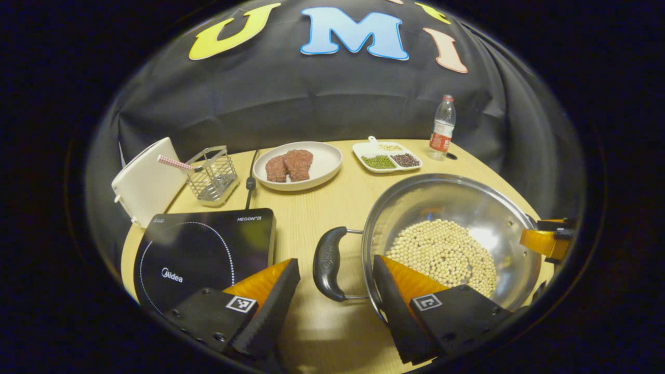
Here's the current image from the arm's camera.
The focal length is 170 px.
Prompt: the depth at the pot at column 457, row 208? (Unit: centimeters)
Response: Approximately 21.8 centimeters.

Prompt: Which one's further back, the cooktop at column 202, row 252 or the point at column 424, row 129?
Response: The farther one is the point at column 424, row 129.

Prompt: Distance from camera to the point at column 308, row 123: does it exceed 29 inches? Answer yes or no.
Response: No

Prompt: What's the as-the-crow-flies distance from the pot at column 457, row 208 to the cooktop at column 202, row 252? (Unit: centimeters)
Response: I get 38.2 centimeters.

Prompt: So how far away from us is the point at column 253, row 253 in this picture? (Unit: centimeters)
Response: It's about 15.9 centimeters away.

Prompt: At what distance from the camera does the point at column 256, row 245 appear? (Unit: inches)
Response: About 6.7 inches from the camera.

